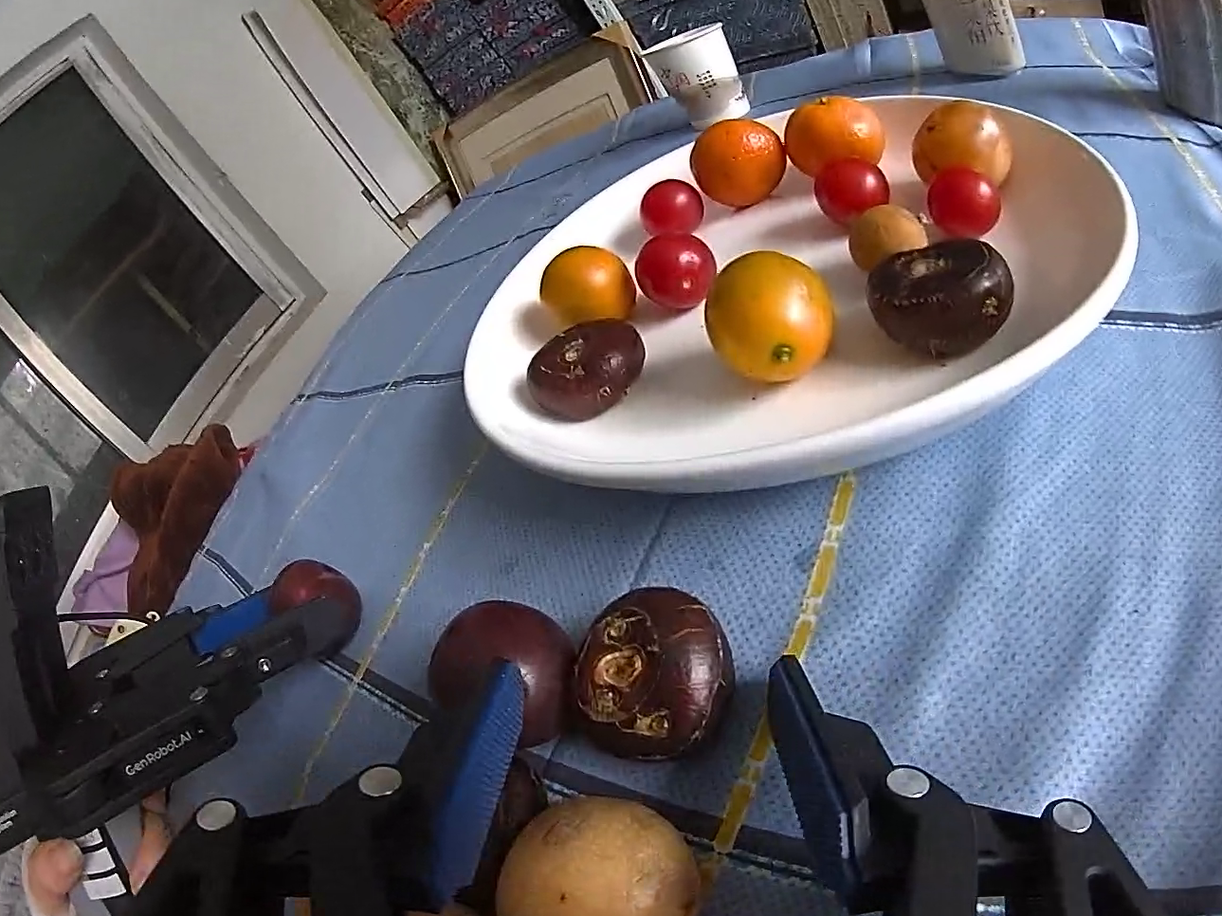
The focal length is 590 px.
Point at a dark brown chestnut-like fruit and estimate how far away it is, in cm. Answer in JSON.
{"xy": [651, 695], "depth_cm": 11.8}
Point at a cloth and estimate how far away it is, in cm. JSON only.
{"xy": [1125, 593], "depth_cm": 9.5}
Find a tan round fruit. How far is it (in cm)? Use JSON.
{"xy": [598, 892], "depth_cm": 8.9}
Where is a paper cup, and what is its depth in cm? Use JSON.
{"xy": [699, 70], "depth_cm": 35.4}
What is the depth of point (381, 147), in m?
1.218
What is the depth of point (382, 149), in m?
1.223
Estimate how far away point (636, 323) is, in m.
0.223
